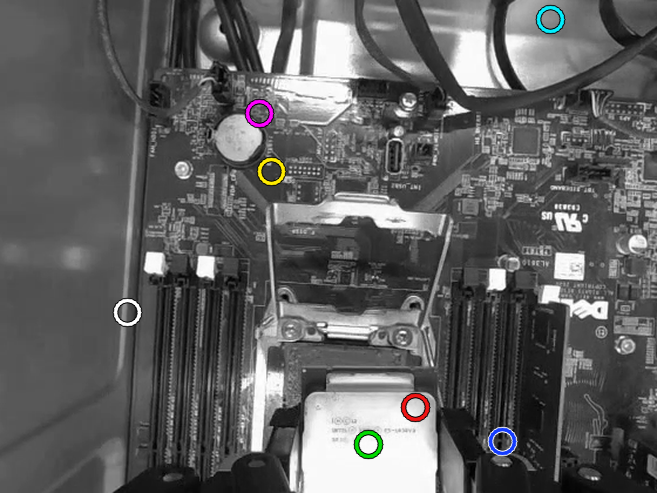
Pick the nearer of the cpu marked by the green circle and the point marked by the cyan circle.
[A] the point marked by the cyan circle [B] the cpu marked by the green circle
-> B
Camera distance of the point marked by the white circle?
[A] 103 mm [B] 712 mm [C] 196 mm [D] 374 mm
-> C
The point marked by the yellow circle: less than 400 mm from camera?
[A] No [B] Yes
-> B
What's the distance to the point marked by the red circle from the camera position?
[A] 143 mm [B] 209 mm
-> A
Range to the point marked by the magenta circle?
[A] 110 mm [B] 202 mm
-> B
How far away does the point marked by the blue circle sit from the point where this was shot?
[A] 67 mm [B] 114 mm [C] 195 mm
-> C
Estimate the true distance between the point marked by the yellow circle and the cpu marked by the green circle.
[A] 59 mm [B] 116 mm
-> B
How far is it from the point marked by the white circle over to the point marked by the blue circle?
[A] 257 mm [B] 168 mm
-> B
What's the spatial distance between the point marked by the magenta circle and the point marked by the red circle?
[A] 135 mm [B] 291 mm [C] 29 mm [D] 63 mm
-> A
